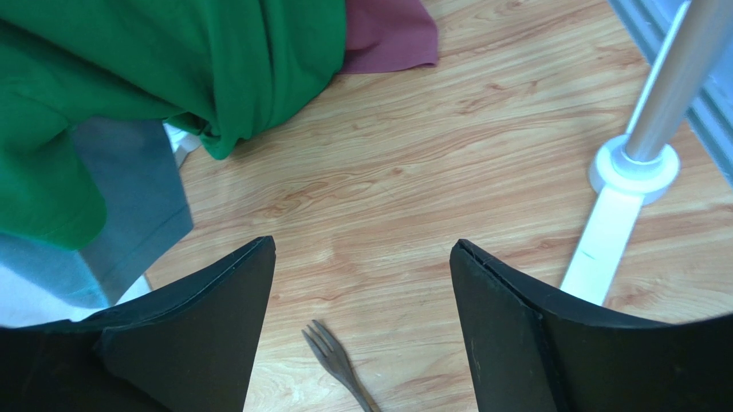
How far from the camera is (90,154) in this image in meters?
0.29

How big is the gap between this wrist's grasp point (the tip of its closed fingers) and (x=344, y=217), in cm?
24.3

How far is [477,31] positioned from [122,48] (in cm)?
36.9

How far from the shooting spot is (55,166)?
241mm

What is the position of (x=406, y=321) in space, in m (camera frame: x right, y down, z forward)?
(0.040, 0.105, 0.330)

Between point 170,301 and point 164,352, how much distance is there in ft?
0.06

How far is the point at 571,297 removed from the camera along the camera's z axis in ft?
0.28

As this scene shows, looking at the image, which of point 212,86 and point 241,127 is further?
point 241,127

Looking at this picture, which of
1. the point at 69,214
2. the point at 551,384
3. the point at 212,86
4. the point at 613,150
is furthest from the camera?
the point at 212,86

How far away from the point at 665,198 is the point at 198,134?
18.23 inches

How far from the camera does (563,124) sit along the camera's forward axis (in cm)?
35.9

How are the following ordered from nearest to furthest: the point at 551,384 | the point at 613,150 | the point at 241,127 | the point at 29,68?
the point at 551,384
the point at 29,68
the point at 613,150
the point at 241,127

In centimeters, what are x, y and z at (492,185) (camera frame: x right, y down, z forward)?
(12.7, -1.9, 35.6)

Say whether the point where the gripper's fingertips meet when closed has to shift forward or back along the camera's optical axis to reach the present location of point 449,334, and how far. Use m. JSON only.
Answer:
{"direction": "forward", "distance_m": 0.166}

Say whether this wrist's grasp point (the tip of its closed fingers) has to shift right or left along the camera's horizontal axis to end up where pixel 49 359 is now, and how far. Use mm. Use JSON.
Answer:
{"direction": "left", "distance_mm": 41}

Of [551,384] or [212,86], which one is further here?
[212,86]

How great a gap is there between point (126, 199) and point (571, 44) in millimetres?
464

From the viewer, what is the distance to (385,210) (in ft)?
1.25

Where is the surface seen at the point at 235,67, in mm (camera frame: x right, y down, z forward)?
(-119, -129, 346)

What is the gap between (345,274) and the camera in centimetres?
36.6

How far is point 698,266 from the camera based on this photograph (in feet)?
0.92

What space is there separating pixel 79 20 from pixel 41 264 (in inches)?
6.83

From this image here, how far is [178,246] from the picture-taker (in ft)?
1.46

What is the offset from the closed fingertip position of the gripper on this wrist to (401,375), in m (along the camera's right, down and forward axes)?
(0.034, 0.129, 0.164)

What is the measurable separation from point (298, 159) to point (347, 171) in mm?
69

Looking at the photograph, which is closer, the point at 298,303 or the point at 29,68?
the point at 29,68

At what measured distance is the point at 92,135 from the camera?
0.945 ft
